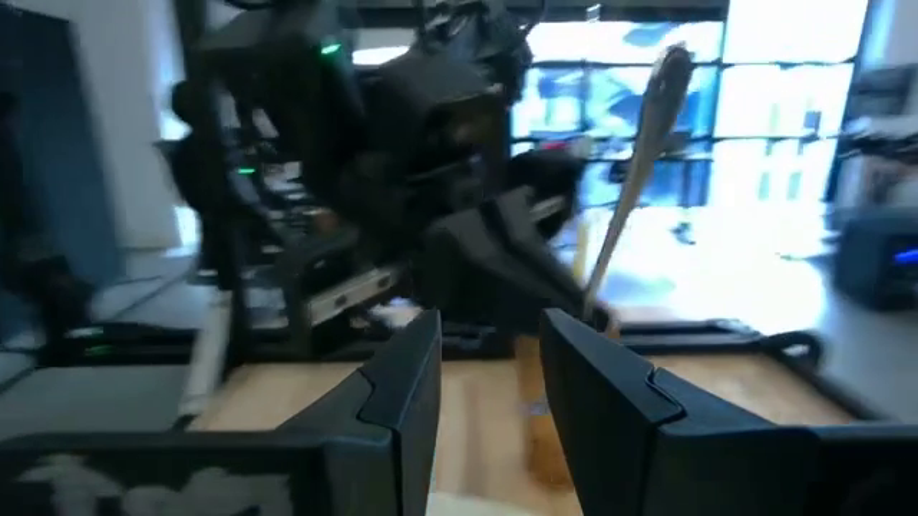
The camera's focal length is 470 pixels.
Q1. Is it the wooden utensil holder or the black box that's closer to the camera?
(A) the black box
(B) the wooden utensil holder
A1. B

